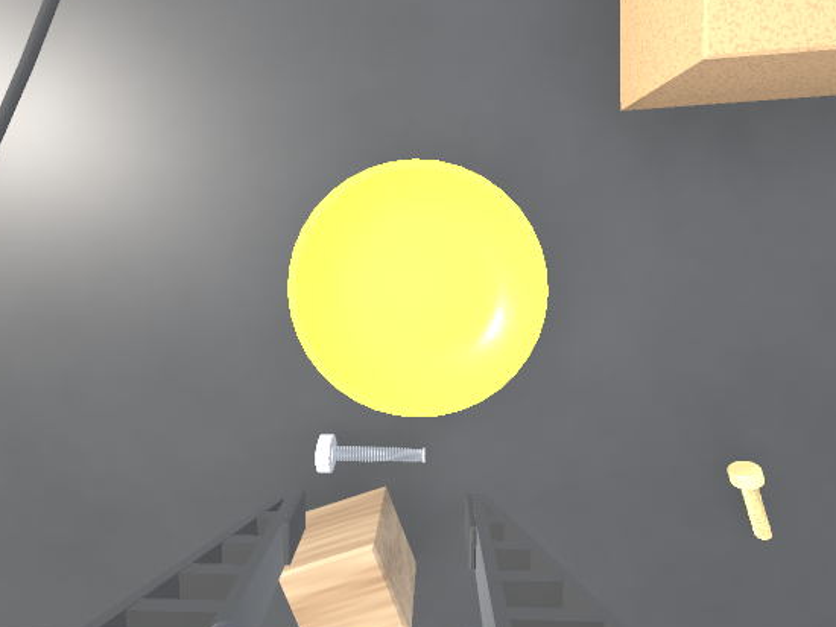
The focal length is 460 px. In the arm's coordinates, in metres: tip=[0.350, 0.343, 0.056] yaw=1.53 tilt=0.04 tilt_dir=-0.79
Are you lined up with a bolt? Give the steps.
Bolt: at (359, 452)
Where the gripper would land: (405, 406)
Error right in the picture ~ -0.017 m
Error up in the picture ~ -0.015 m
Picture right, in the arm's axes = (cos(yaw), sin(yaw)) = (cos(1.53), sin(1.53)) = (0.041, 0.999)
Picture up, in the arm's axes = (-sin(yaw), cos(yaw)) = (-0.999, 0.041)
Move = error right * picture right + error up * picture up = -0.017 * (0.041, 0.999) + (-0.015) * (-0.999, 0.041) = (0.014, -0.018) m
Target = tip + move = (0.350, 0.343) + (0.014, -0.018) = (0.364, 0.325) m
Distance to move = sqrt(0.014**2 + (-0.018)**2) = 0.023 m
Lined up (within 0.02 m)? 0.023 >= 0.02, so no
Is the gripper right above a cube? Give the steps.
Cube: at (353, 569)
Where the gripper would land: (405, 406)
Error right in the picture ~ -0.015 m
Error up in the picture ~ -0.044 m
Picture right, in the arm's axes = (cos(yaw), sin(yaw)) = (cos(1.53), sin(1.53)) = (0.041, 0.999)
Picture up, in the arm's axes = (-sin(yaw), cos(yaw)) = (-0.999, 0.041)
Move = error right * picture right + error up * picture up = -0.015 * (0.041, 0.999) + (-0.044) * (-0.999, 0.041) = (0.043, -0.017) m
Target = tip + move = (0.350, 0.343) + (0.043, -0.017) = (0.393, 0.326) m
Distance to move = sqrt(0.043**2 + (-0.017)**2) = 0.046 m
Lined up (within 0.02 m)? 0.046 >= 0.02, so no
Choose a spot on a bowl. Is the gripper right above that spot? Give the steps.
Bowl: at (417, 288)
Where the gripper would land: (405, 406)
Error right in the picture ~ 0.004 m
Error up in the picture ~ 0.050 m
Picture right, in the arm's axes = (cos(yaw), sin(yaw)) = (cos(1.53), sin(1.53)) = (0.041, 0.999)
Picture up, in the arm's axes = (-sin(yaw), cos(yaw)) = (-0.999, 0.041)
Move = error right * picture right + error up * picture up = 0.004 * (0.041, 0.999) + 0.050 * (-0.999, 0.041) = (-0.050, 0.006) m
Target = tip + move = (0.350, 0.343) + (-0.050, 0.006) = (0.300, 0.349) m
Distance to move = sqrt((-0.050)**2 + 0.006**2) = 0.050 m
Lined up (within 0.02 m)? 0.050 >= 0.02, so no
